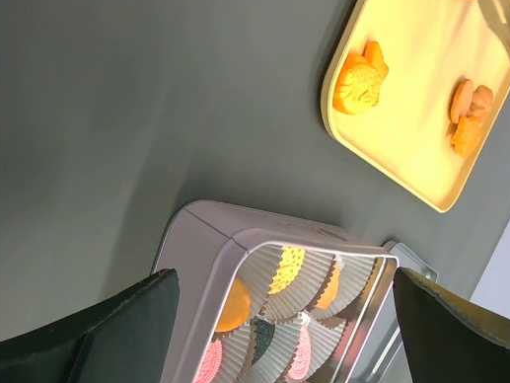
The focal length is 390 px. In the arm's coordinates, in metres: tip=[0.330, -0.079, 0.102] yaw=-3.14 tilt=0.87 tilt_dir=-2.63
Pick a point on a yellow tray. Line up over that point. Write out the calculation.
Yellow tray: at (433, 35)
Going straight down, the gripper lands at: (167, 209)
Gap right in the picture: about 0.251 m
Gap up in the picture: about 0.078 m
Picture right, in the arm's axes = (cos(yaw), sin(yaw)) = (cos(-3.14), sin(-3.14)) = (-1.000, -0.002)
Picture up, in the arm's axes = (-sin(yaw), cos(yaw)) = (0.002, -1.000)
Move = gap right * picture right + gap up * picture up = 0.251 * (-1.000, -0.002) + 0.078 * (0.002, -1.000) = (-0.251, -0.079) m
New position = tip + move = (0.330, -0.079) + (-0.251, -0.079) = (0.079, -0.158) m
Distance to move = sqrt((-0.251)^2 + (-0.079)^2) = 0.263 m
Lined up before moving (within 0.02 m)? 0.263 >= 0.02, so no
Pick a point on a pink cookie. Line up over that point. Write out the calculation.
Pink cookie: at (300, 367)
Going straight down, the gripper lands at: (167, 209)
Gap right in the picture: about 0.077 m
Gap up in the picture: about -0.157 m
Picture right, in the arm's axes = (cos(yaw), sin(yaw)) = (cos(-3.14), sin(-3.14)) = (-1.000, -0.002)
Picture up, in the arm's axes = (-sin(yaw), cos(yaw)) = (0.002, -1.000)
Move = gap right * picture right + gap up * picture up = 0.077 * (-1.000, -0.002) + (-0.157) * (0.002, -1.000) = (-0.077, 0.157) m
New position = tip + move = (0.330, -0.079) + (-0.077, 0.157) = (0.253, 0.078) m
Distance to move = sqrt((-0.077)^2 + 0.157^2) = 0.175 m
Lined up before moving (within 0.02 m)? 0.175 >= 0.02, so no
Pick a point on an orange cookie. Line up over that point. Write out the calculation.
Orange cookie: at (462, 99)
Going straight down, the gripper lands at: (167, 209)
Gap right in the picture: about 0.325 m
Gap up in the picture: about 0.018 m
Picture right, in the arm's axes = (cos(yaw), sin(yaw)) = (cos(-3.14), sin(-3.14)) = (-1.000, -0.002)
Picture up, in the arm's axes = (-sin(yaw), cos(yaw)) = (0.002, -1.000)
Move = gap right * picture right + gap up * picture up = 0.325 * (-1.000, -0.002) + 0.018 * (0.002, -1.000) = (-0.325, -0.019) m
New position = tip + move = (0.330, -0.079) + (-0.325, -0.019) = (0.005, -0.098) m
Distance to move = sqrt((-0.325)^2 + (-0.019)^2) = 0.326 m
Lined up before moving (within 0.02 m)? 0.326 >= 0.02, so no
